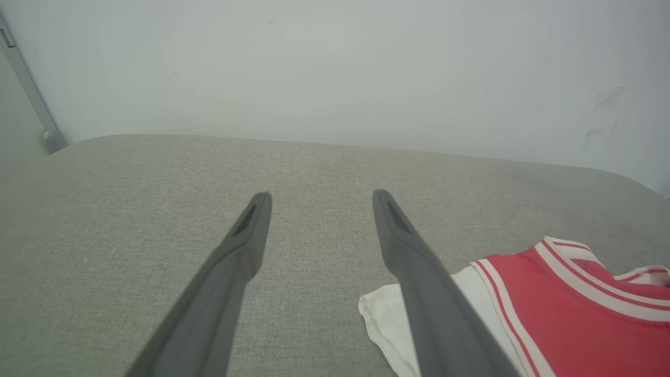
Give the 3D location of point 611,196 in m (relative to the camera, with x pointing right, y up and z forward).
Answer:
(0.473, -0.029, 0.408)

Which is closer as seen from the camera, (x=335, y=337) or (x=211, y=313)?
(x=211, y=313)

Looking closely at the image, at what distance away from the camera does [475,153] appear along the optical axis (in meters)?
0.686

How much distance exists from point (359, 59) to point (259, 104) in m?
0.248

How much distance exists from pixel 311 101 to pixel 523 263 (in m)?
0.498

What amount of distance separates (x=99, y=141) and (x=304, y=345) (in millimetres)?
448

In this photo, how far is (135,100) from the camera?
1.902ft

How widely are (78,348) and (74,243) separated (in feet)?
0.352

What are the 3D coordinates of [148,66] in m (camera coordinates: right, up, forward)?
(-0.396, 0.244, 0.538)

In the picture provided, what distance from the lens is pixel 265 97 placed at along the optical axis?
1.916 feet

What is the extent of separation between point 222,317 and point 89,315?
19.8cm

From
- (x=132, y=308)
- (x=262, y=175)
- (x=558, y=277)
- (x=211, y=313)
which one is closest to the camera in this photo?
(x=211, y=313)

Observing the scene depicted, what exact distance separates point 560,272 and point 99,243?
1.385 feet

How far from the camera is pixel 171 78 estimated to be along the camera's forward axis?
55.4 cm

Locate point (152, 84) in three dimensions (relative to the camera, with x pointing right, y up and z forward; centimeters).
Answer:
(-40.3, 21.2, 56.0)

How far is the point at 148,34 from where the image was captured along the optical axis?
1.650ft

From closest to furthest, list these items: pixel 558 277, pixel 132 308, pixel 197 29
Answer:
pixel 132 308, pixel 558 277, pixel 197 29

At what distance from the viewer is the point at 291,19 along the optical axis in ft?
1.635

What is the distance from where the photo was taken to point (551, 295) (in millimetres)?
210

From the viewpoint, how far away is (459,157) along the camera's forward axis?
46.4cm

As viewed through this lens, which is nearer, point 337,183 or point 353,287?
point 353,287

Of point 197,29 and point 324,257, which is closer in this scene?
point 324,257

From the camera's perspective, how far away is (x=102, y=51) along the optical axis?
516 millimetres
